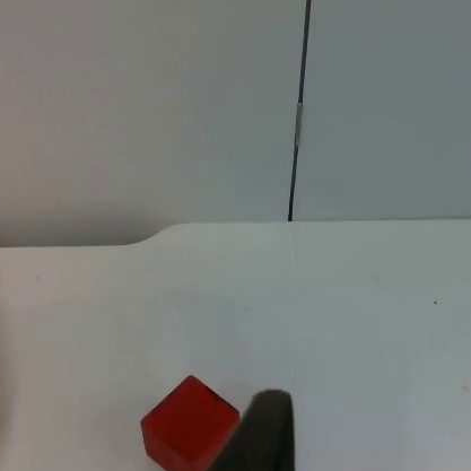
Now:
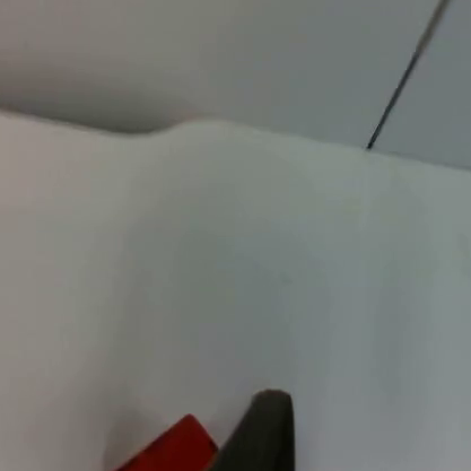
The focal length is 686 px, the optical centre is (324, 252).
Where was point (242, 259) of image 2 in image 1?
[214, 302]
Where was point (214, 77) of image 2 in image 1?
[174, 196]
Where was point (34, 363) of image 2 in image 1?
[92, 383]
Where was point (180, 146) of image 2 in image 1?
[162, 246]
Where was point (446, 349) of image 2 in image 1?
[362, 328]
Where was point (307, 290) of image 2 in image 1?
[261, 312]
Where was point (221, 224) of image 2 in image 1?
[197, 285]
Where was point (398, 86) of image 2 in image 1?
[289, 173]
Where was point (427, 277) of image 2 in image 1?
[342, 289]
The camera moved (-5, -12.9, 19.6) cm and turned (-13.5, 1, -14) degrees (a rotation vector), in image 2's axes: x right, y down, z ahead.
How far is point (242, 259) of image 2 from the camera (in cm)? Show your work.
Same point in image 1: (214, 302)
Lens distortion: small
Corrected for the turn = (214, 302) rotated by (13.5, -1, 14) degrees = (211, 110)
Shift in y = 110 − 259 = -149 px
Pixels from centre = 110 − 252 = -142 px
Depth = (focal length × move down − pixels from centre × move ahead) / shift = (686 × (-12.9) − (-142) × 19.6) / (-149) = (-8849.4 − (-2783.2)) / (-149) = -6066.2 / (-149) = 40.7 cm
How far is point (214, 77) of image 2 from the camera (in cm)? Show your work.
Same point in image 1: (174, 196)
Lens distortion: small
Corrected for the turn = (174, 196) rotated by (13.5, -1, 14) degrees = (192, -11)
Shift in y = -11 − 77 = -88 px
Pixels from centre = -11 − 252 = -263 px
Depth = (focal length × move down − pixels from centre × move ahead) / shift = (686 × (-12.9) − (-263) × 19.6) / (-88) = (-8849.4 − (-5154.8)) / (-88) = -3694.6 / (-88) = 42.0 cm
